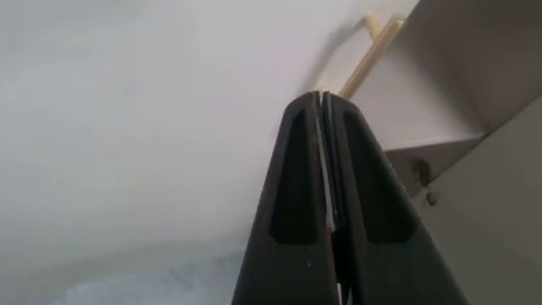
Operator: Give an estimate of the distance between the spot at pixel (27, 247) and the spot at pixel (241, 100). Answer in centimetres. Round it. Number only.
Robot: 32
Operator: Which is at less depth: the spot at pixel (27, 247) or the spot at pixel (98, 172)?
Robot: spot at pixel (98, 172)
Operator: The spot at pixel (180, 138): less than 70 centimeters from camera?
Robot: yes
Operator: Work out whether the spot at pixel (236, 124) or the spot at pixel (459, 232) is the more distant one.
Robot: spot at pixel (459, 232)
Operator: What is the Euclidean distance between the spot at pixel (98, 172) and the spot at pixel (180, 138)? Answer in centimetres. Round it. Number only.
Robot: 9
